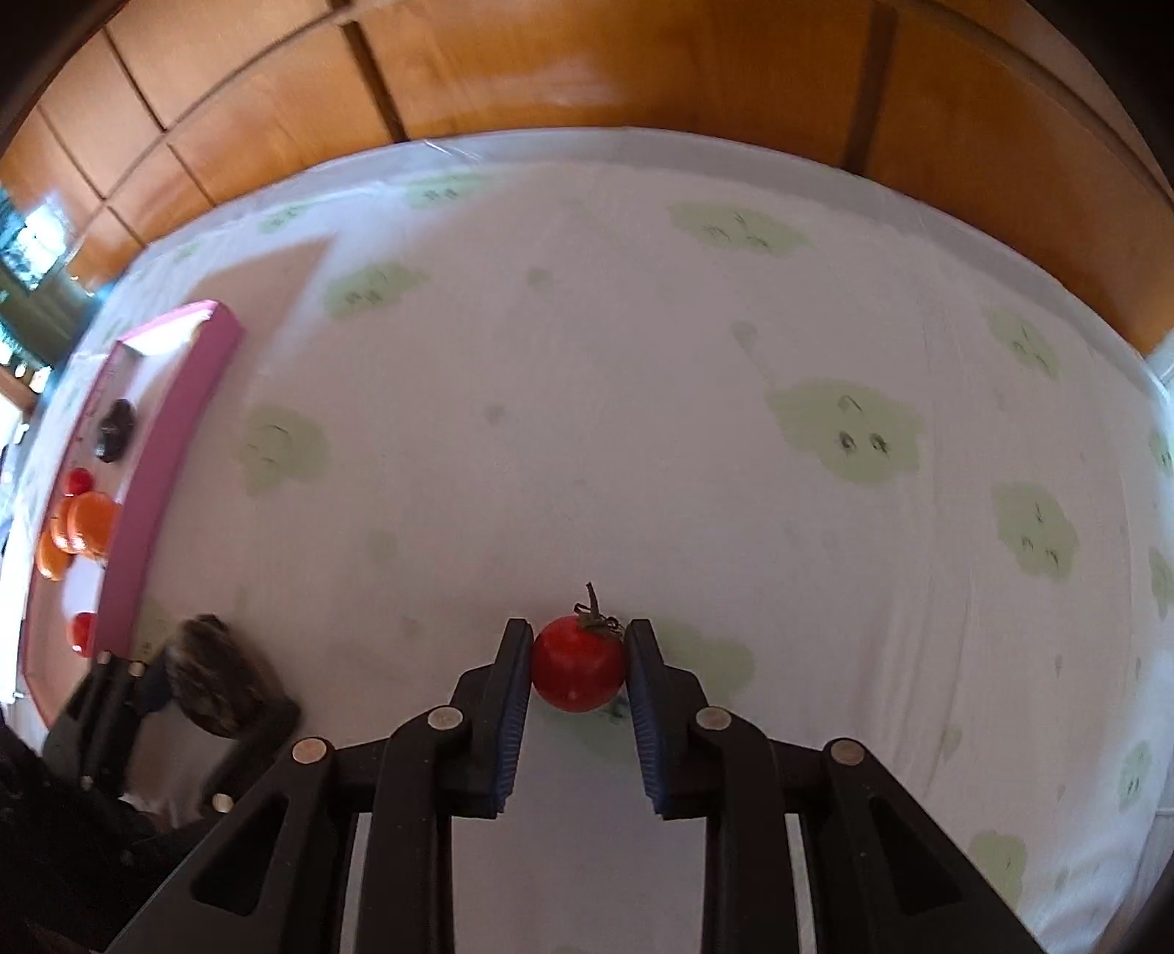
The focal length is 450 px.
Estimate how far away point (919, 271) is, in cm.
16.2
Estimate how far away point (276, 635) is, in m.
0.139
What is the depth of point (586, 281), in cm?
17.7
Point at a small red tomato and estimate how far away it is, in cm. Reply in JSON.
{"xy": [579, 664], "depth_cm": 10.4}
